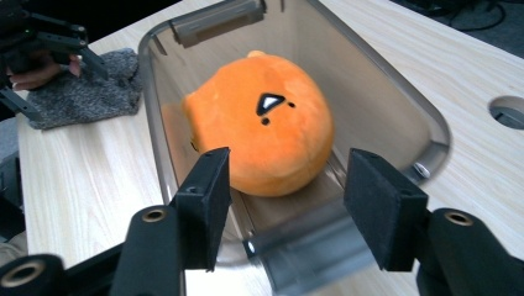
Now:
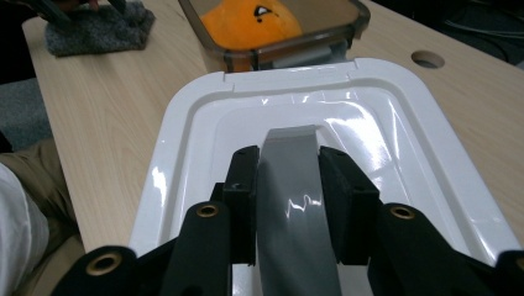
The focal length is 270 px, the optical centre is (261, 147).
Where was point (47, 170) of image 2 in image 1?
hidden
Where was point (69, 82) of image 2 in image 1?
[53, 167]
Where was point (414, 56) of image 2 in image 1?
[492, 105]
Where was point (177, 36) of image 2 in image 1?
hidden
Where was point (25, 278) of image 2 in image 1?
out of view
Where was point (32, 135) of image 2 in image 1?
hidden
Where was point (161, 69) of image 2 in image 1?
hidden
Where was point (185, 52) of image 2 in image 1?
hidden
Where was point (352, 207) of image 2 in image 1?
on the gripper
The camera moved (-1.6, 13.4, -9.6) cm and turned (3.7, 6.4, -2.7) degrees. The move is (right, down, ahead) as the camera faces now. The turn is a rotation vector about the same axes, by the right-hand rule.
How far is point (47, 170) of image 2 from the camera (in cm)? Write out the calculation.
In image 1: hidden, so can't triangulate
Depth by eye ≈ 41.9 cm
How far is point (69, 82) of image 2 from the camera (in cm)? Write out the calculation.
In image 1: (53, 167)
Lens distortion: small
With the camera's turn undone = (53, 167) rotated by (-3.7, -6.4, 2.7) degrees = (-3, 176)
Disparity in y = 176 - 82 = 94 px
Pixels from centre = 176 - 147 = 29 px
Depth = (focal length * move down - pixels from centre * move ahead) / disparity = (270 * 13.4 - 29 * (-9.6)) / 94 = (3618 - (-278.4)) / 94 = 3896.4 / 94 = 41.5 cm
